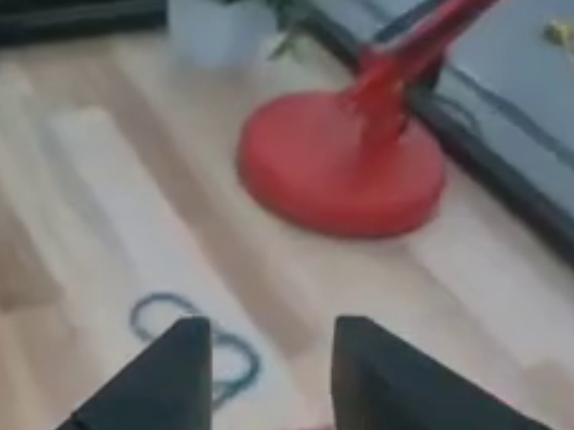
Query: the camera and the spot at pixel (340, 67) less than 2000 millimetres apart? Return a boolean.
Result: true
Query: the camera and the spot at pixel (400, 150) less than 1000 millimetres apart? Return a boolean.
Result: true
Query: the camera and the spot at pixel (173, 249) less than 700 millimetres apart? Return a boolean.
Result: true
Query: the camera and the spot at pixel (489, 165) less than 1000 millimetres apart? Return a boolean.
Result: true
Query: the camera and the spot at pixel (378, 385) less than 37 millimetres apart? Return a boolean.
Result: false
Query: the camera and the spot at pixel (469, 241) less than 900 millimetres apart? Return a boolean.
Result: true
